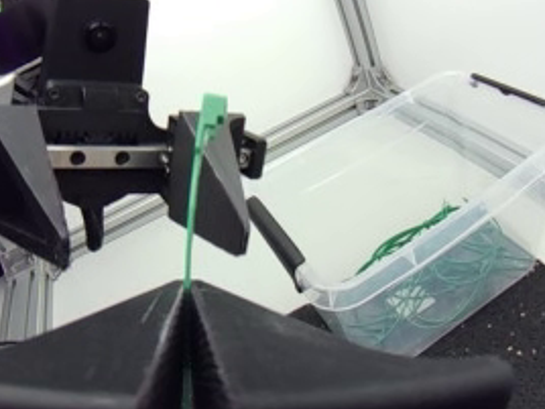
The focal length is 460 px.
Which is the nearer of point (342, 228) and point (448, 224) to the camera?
point (448, 224)

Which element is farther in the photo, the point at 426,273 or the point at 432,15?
the point at 432,15

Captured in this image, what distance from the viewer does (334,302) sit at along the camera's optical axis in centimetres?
30.3

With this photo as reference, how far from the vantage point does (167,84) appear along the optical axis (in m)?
0.74

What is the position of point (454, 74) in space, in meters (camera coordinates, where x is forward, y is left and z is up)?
(0.473, -0.207, 0.138)

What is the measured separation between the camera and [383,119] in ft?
1.53

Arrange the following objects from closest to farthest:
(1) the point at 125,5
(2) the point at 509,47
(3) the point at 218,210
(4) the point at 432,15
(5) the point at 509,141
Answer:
(3) the point at 218,210 < (1) the point at 125,5 < (5) the point at 509,141 < (2) the point at 509,47 < (4) the point at 432,15

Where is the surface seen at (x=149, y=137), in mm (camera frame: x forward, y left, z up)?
(208, 57, 31)

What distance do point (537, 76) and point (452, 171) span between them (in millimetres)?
166

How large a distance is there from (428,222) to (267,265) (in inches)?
8.65

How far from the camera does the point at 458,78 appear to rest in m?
0.47

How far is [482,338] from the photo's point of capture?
41.6 cm

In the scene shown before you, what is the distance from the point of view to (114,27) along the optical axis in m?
0.19

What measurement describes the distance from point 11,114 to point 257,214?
258 millimetres

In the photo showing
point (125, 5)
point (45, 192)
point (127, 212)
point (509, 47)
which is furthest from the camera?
point (127, 212)

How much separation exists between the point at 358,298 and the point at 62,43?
0.23 metres

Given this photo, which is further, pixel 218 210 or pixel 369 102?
pixel 369 102

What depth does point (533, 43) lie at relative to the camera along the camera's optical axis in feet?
1.54

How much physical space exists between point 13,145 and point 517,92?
16.88 inches

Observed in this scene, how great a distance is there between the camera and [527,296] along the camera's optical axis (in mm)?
430

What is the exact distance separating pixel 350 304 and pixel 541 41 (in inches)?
15.62

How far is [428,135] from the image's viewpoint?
1.638ft

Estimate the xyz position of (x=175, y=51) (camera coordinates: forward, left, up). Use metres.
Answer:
(0.723, 0.156, 0.252)
